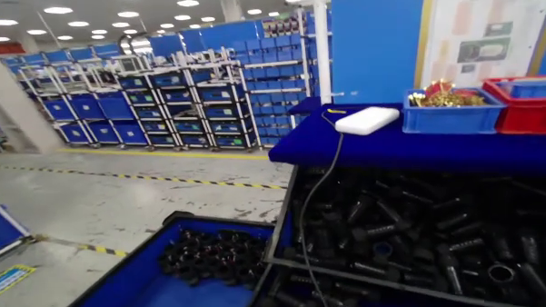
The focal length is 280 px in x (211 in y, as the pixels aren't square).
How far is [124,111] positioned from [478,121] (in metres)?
5.028

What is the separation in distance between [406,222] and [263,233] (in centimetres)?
42.2

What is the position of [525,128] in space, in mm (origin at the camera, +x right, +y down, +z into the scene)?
(406, -52, 434)

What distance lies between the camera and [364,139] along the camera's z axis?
26.60 inches

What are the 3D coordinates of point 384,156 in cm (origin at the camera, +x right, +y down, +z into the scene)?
(26.4, 0.9, 65.5)

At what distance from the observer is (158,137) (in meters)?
4.691

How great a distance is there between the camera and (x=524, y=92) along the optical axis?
0.421 m

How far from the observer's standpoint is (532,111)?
0.414 meters

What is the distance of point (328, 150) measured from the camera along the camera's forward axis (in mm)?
675

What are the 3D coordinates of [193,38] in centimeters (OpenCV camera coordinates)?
(-140.4, -272.4, 534.7)

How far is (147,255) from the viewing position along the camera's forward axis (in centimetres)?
81.8

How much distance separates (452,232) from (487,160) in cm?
21.9

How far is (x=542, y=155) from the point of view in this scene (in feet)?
1.726

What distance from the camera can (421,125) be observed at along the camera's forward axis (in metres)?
0.483

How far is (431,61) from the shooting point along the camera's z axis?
2.106ft

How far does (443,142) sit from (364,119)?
0.218m
